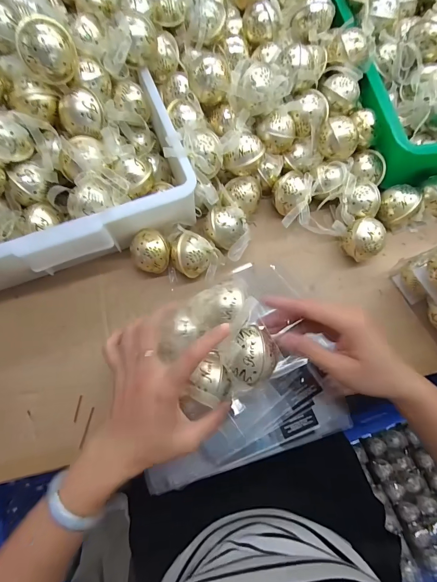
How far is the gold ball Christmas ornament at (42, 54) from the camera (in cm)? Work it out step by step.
Edges: (46, 15), (46, 83)
True size: about 7.8 cm
Size in the image = 83 - 15 = 68 px
Focal length: about 320 px
Distance = focal length * true size / size in the image = 320 * 7.8 / 68 = 36.7 cm
